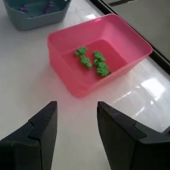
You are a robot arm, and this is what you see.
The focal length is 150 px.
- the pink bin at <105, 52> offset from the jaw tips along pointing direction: 27.7 cm
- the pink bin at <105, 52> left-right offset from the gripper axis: right 8.2 cm
